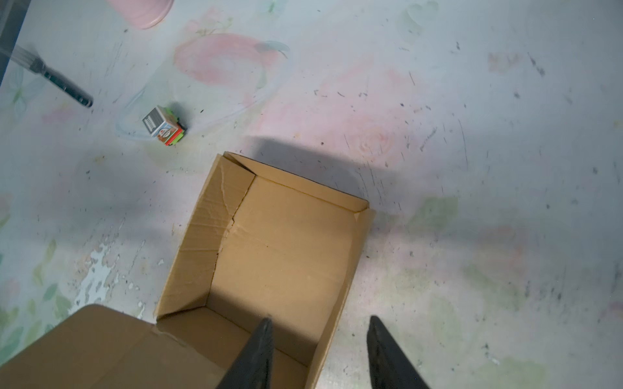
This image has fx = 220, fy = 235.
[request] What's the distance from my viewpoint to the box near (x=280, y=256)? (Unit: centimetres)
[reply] Looks like 24.0cm.
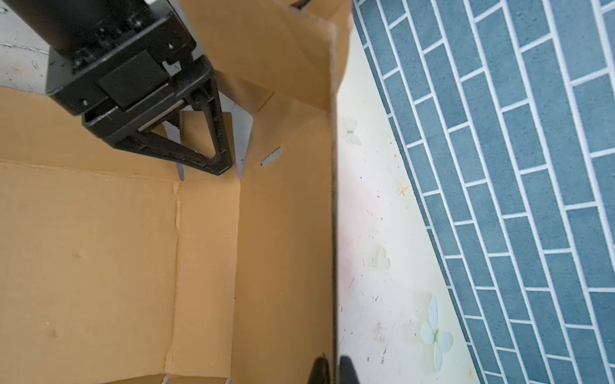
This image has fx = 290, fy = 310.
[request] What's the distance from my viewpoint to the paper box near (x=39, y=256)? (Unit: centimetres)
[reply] Looks like 19.3cm.
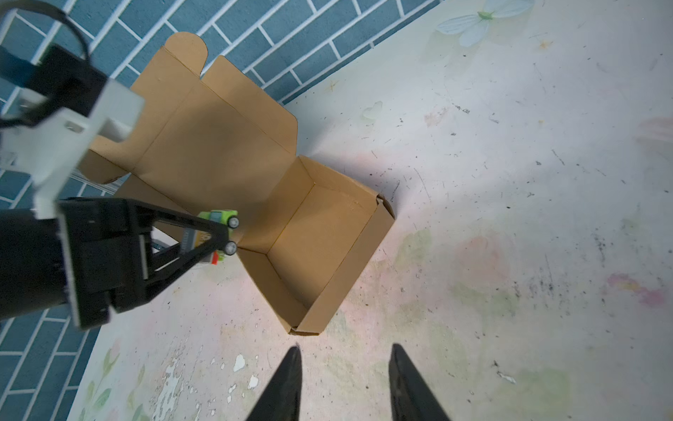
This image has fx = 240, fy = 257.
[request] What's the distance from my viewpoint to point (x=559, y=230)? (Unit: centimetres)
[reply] Looks like 19.8cm.
